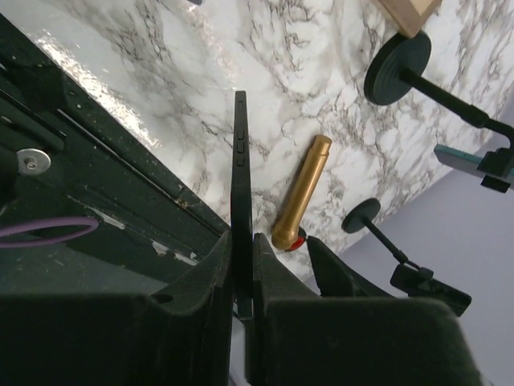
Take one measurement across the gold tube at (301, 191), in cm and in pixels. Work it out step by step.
Real size: about 3.4 cm
Edge pixels: (293, 188), (311, 196)
Size in the image = sqrt((311 - 293)^2 + (196 - 188)^2) = 20 px
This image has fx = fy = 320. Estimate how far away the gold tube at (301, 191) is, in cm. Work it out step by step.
Distance from the camera = focal length * real size / size in the image = 320 * 3.4 / 20 = 54.4 cm
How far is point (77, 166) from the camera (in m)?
0.315
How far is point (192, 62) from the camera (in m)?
0.302
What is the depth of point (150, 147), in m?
0.342
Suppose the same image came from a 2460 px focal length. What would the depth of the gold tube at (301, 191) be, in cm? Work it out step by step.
Distance from the camera = focal length * real size / size in the image = 2460 * 3.4 / 20 = 418.2 cm
